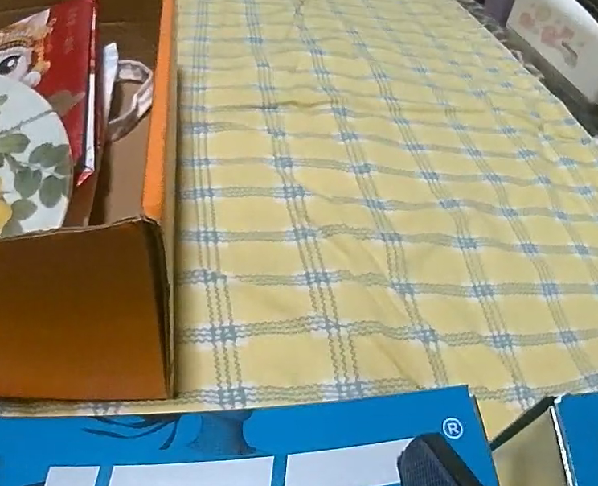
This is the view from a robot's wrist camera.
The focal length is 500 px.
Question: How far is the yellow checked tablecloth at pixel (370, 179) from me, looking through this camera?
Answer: The estimated depth of the yellow checked tablecloth at pixel (370, 179) from the camera is 28.3cm.

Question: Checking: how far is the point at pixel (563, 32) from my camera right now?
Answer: The point at pixel (563, 32) is at a depth of 42.5cm.

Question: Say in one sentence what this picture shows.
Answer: An open orange cardboard box with a few items in it sits on a yellow and blue checked cloth, with blue packaging along the bottom of the view.

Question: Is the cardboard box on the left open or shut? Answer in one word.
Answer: Open

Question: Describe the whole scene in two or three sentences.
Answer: A yellow cloth with a blue and white checked pattern covers most of the view. On the left is an orange cardboard box holding a red item with a cartoon face and a pale rounded item with a leaf pattern. Blue packaging with white panels runs along the bottom, and a white object with a pinkish pattern is partly visible at the top right.

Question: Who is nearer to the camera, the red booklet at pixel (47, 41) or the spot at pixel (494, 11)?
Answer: The nearer to the camera, of the red booklet at pixel (47, 41) and the spot at pixel (494, 11), is the red booklet at pixel (47, 41).

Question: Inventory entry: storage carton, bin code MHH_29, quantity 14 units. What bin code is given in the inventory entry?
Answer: The bin code is MHH_29.

